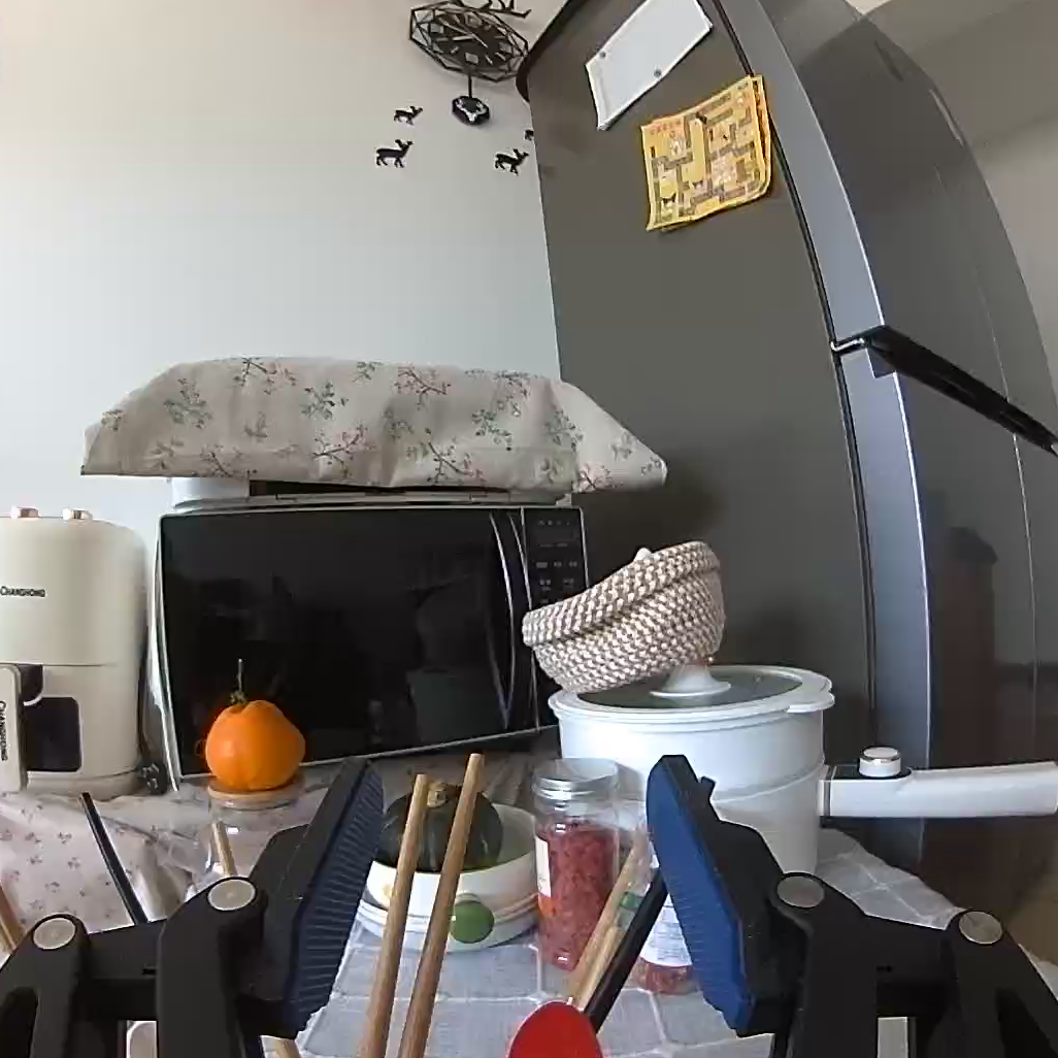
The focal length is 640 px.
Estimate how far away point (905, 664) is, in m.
0.53
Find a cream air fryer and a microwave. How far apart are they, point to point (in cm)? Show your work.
Cream air fryer: at (46, 593), depth: about 49.1 cm
Microwave: at (378, 616), depth: about 59.6 cm
Offset in the image plane: about 32.3 cm
Depth offset = 59.6 - 49.1 = 10.5 cm
Straight-line distance = sqrt(offset in the image plane^2 + depth offset^2) = sqrt(32.3^2 + 10.5^2) = 34.0 cm
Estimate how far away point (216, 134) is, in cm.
80.2
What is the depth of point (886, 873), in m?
0.44
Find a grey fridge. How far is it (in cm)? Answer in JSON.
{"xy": [831, 360], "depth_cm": 57.3}
